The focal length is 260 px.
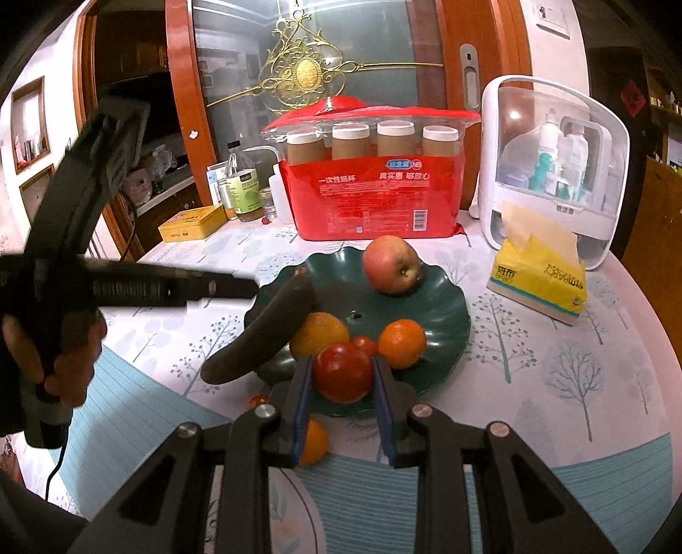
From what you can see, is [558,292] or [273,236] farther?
[273,236]

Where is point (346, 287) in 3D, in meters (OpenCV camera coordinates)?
(0.005, -0.008, 0.339)

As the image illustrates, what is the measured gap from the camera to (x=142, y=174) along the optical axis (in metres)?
1.073

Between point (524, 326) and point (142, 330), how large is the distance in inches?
21.23

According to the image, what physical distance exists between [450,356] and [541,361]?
0.115 m

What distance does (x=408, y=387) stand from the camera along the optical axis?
0.098 metres

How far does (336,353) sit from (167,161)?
186.6 cm

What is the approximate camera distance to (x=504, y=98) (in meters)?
0.235

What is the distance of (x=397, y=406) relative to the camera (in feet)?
0.279

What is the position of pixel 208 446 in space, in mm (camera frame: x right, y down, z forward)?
(-43, 49, 65)

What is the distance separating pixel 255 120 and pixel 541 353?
745 mm

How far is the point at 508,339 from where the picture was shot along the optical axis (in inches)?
9.60

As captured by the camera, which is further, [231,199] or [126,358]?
[231,199]

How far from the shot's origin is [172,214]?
131.0 cm

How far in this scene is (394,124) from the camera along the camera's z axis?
317 mm

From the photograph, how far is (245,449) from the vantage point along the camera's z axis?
6.0 centimetres

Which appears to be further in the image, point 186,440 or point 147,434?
point 147,434

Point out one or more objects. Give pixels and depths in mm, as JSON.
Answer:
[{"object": "apple", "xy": [392, 264], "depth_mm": 280}, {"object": "banana", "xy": [260, 333], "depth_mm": 209}, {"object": "red tomato", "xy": [343, 371], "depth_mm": 110}, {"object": "dark green scalloped plate", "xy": [443, 298], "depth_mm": 287}, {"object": "yellow tin", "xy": [192, 222], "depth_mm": 533}]
